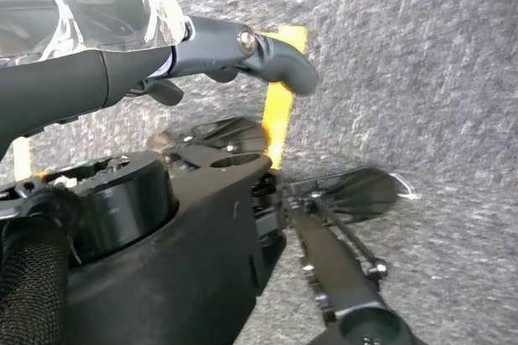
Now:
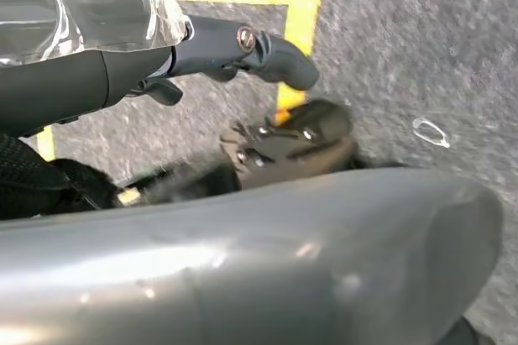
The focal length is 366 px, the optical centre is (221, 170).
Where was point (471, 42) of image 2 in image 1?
[435, 114]
